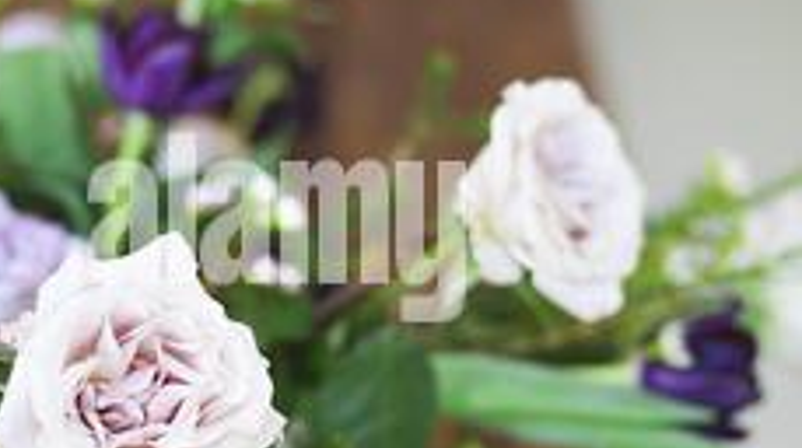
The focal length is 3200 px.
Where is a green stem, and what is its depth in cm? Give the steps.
Location: (124, 194)
Opposite edges: (106, 257), (141, 113)
Apparent size = sqrt((141 - 106)**2 + (257 - 113)**2) = 148 px
Actual size ~ 5.4 cm
Depth = focal length * actual size / apparent size = 3200 * 5.4 / 148 = 116.8 cm
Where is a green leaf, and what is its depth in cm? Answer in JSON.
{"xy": [572, 411], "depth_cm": 119.7}
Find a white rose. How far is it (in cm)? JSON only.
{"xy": [134, 386], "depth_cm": 98.3}
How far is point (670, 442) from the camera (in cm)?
118.4
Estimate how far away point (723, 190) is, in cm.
120.5
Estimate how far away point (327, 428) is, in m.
1.16
